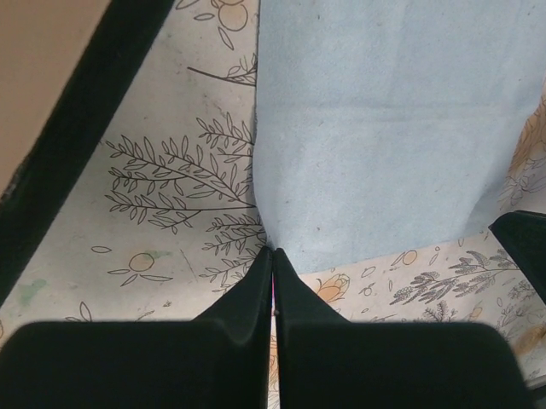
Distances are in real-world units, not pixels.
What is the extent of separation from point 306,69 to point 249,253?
73 millimetres

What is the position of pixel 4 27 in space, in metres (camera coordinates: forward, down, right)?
(0.088, -0.042, -0.064)

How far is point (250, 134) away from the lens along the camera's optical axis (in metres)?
0.125

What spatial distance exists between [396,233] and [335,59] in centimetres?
9.1

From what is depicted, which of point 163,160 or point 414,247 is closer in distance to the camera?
point 163,160

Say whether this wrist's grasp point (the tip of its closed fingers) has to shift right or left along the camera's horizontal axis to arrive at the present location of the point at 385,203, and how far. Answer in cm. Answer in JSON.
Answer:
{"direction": "right", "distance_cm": 5.0}

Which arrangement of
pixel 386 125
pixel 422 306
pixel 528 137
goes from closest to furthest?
pixel 386 125
pixel 528 137
pixel 422 306

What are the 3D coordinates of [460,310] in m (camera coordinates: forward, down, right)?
(0.235, 0.069, 0.123)

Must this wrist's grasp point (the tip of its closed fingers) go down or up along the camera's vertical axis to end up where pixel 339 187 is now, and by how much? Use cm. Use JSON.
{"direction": "up", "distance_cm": 2.7}

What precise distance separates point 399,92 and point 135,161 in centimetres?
9.9

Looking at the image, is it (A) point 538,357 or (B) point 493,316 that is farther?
(A) point 538,357

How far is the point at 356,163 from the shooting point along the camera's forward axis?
0.484 feet

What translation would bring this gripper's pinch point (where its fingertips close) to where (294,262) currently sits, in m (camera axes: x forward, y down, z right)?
(0.011, 0.005, 0.009)

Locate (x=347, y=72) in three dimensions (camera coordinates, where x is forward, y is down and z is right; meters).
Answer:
(0.128, -0.046, 0.026)

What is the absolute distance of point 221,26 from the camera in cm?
10.6

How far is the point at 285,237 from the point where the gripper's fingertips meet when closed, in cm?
0.9

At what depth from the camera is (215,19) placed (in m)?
0.105

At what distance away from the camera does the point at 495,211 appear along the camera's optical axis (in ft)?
0.656

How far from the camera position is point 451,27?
136 millimetres

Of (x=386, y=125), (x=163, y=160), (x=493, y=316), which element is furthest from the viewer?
(x=493, y=316)

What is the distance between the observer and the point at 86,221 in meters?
0.118

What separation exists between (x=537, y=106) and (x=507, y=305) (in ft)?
0.499

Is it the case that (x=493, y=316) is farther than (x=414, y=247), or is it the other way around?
(x=493, y=316)

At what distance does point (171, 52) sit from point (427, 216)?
13.8 centimetres

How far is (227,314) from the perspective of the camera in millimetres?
81

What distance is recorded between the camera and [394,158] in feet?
0.505

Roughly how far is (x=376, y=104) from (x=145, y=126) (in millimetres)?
83
